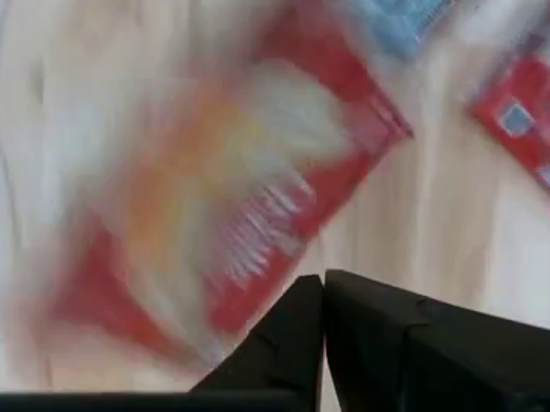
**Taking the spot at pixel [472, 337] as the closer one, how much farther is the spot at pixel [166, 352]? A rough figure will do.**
186 millimetres.

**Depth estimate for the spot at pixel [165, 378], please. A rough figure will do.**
251 millimetres.

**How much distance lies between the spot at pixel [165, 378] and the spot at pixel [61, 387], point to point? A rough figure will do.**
51 millimetres.

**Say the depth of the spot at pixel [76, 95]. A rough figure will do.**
242 millimetres.

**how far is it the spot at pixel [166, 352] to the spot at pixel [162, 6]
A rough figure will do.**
177 millimetres.

